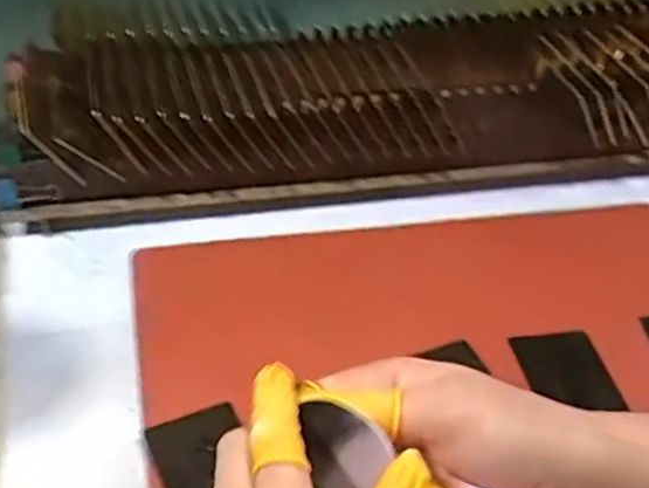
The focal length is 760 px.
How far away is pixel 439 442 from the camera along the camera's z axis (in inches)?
10.85

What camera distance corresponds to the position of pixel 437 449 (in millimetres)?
277

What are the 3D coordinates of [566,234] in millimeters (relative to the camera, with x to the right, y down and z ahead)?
(177, -6, 572)

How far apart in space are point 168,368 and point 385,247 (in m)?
0.178

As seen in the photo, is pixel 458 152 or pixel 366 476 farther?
pixel 458 152

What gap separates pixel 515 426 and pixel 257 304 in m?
0.281

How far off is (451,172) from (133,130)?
23.5 centimetres

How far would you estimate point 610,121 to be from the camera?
1.836ft

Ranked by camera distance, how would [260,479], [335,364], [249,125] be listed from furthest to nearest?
[335,364], [249,125], [260,479]

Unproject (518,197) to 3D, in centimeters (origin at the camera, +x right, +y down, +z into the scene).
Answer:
(14.8, -3.5, 59.6)

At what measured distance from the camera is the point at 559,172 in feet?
1.946

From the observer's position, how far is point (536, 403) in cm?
29.4

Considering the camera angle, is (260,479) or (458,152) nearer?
(260,479)

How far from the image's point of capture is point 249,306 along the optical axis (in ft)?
1.757

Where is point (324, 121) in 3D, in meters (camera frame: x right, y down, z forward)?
(-0.001, -0.080, 0.507)

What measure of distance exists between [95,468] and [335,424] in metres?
0.190

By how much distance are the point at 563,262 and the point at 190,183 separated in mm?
276

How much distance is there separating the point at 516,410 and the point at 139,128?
11.75 inches

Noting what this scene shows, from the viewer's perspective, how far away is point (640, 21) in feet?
2.085

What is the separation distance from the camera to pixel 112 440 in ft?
1.358

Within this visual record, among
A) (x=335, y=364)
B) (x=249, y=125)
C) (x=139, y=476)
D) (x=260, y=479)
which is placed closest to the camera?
(x=260, y=479)

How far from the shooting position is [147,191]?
524mm

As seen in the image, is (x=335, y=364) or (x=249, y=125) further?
(x=335, y=364)
